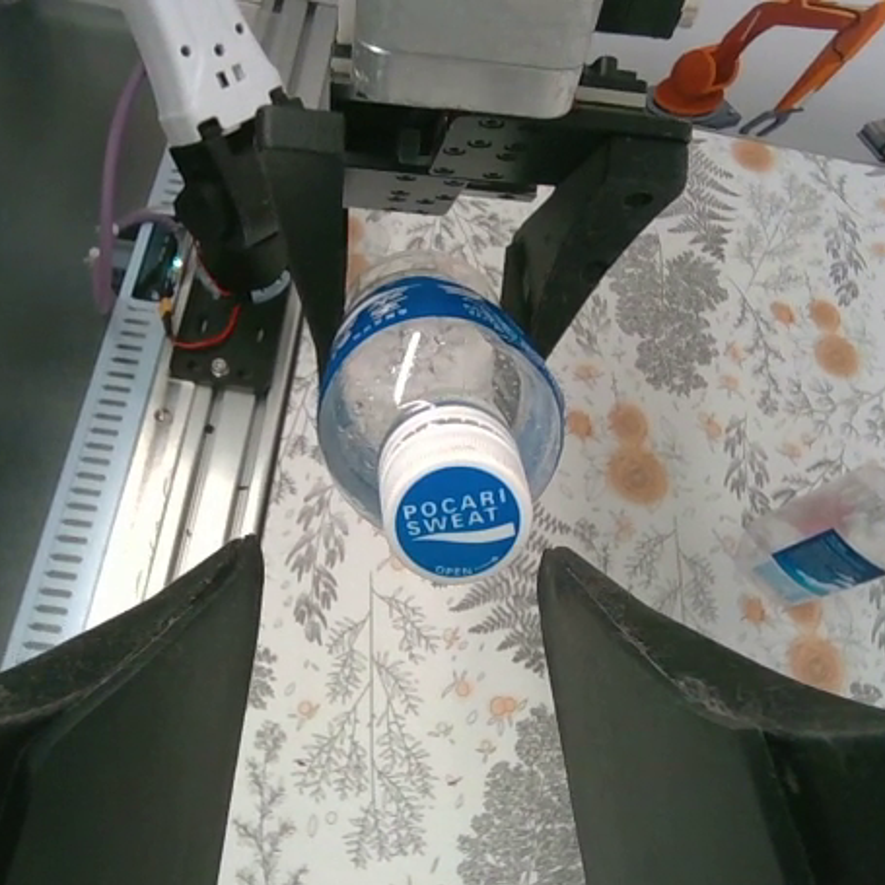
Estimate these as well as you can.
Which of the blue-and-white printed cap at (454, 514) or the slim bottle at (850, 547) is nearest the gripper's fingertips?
The blue-and-white printed cap
